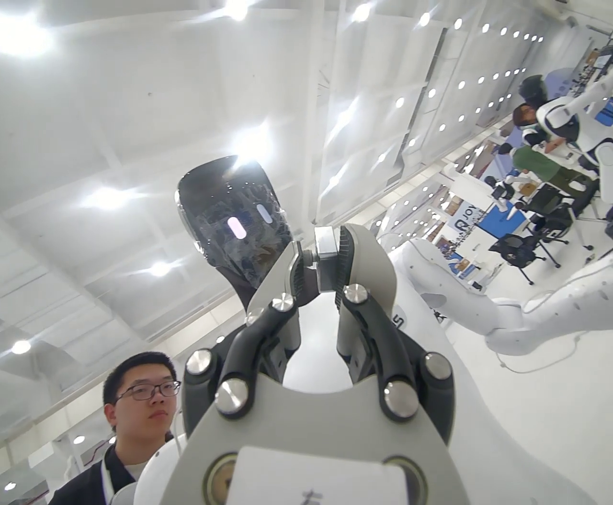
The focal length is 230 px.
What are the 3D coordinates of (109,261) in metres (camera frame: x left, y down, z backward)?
(3.150, 0.304, -3.256)

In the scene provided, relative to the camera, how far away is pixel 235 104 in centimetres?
319.3

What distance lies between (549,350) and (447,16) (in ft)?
18.874

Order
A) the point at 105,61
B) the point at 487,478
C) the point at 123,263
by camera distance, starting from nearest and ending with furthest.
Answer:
1. the point at 487,478
2. the point at 105,61
3. the point at 123,263

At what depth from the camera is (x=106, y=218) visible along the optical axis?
9.728 ft

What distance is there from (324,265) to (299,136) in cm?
430.1

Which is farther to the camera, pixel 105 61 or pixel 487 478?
pixel 105 61

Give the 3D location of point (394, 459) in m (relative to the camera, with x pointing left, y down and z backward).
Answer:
(-0.017, 0.048, -0.048)

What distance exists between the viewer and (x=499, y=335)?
50.4 cm

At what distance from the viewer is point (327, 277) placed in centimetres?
12.9

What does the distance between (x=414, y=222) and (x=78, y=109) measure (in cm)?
683.9

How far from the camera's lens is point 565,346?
1636 mm

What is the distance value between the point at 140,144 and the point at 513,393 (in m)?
4.737

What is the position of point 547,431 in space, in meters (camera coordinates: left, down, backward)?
(-1.358, 1.125, -1.210)

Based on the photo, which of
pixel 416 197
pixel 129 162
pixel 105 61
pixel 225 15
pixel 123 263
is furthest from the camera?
pixel 416 197

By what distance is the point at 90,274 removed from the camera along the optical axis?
318.1 centimetres

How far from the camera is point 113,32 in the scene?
2129mm

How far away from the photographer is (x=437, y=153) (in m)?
6.574

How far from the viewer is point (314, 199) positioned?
502.9 centimetres

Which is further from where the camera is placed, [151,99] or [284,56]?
[284,56]

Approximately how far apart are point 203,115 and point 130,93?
0.872m

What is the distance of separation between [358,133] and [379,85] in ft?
2.950
